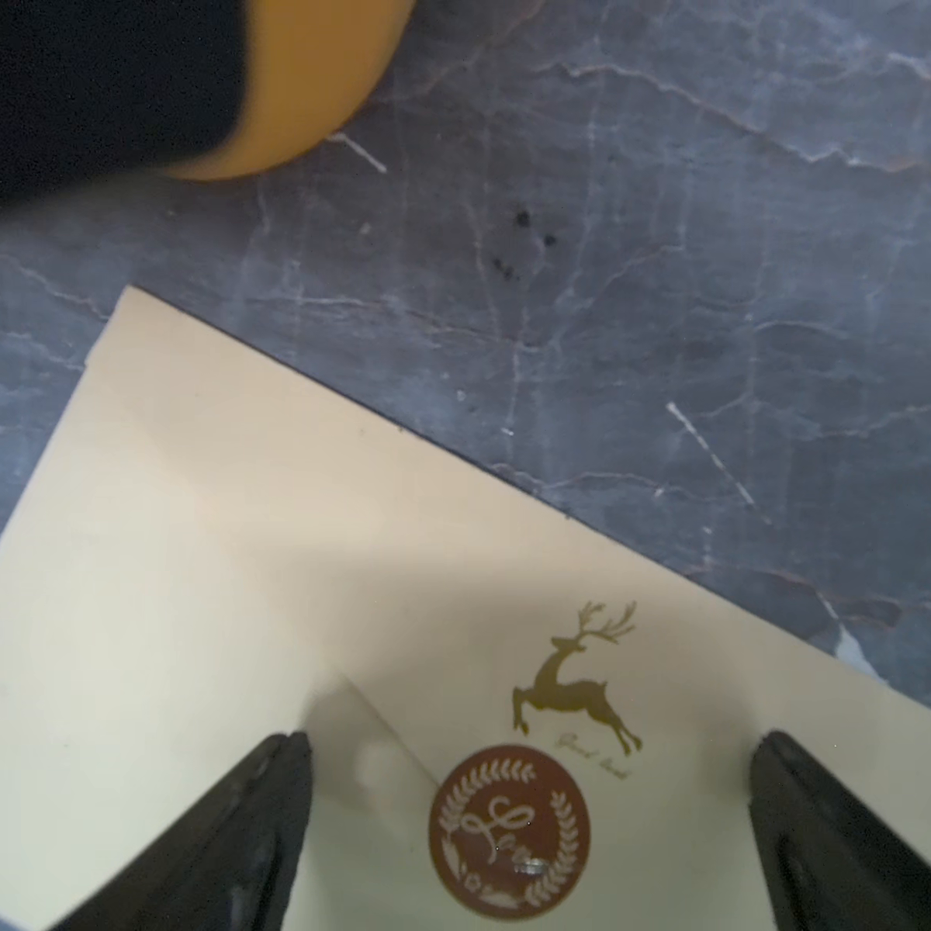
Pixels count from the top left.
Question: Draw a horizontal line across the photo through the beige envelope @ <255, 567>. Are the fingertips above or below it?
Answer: below

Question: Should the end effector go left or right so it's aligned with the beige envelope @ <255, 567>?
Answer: left

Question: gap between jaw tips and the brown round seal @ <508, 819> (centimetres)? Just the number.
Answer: 1.3

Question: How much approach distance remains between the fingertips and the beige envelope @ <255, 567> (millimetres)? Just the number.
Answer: 18

